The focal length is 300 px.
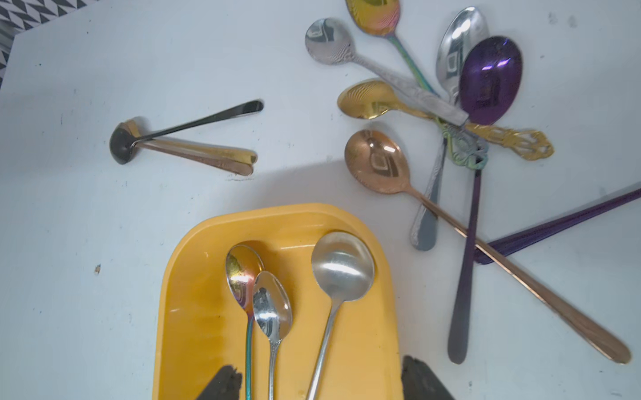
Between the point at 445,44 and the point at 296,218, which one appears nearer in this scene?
the point at 296,218

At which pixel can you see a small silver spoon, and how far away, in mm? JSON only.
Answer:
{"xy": [272, 308], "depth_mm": 224}

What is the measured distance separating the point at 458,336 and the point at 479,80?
16.0 cm

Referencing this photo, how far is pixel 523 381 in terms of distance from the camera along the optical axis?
182 mm

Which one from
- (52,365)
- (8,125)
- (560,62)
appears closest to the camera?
(560,62)

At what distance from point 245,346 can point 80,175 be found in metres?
0.31

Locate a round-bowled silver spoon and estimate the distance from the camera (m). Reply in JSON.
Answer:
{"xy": [343, 266], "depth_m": 0.201}

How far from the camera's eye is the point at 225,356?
0.24 meters

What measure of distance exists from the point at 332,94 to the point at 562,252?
0.621ft

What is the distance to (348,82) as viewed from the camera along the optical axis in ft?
0.85

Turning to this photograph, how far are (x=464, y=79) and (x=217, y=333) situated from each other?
265mm

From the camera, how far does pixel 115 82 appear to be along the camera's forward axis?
0.37m

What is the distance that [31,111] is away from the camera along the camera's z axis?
0.44 metres

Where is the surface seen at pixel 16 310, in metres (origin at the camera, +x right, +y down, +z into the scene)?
(-0.389, 0.132, 0.348)

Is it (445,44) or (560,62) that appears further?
(445,44)

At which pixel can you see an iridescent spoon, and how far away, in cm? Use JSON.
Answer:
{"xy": [243, 268], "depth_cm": 22.8}

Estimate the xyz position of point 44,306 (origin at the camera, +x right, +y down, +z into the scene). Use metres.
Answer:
(-0.334, 0.121, 0.332)

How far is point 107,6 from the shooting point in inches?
15.96

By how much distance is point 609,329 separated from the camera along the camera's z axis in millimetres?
175

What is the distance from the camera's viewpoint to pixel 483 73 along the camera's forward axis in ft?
0.70
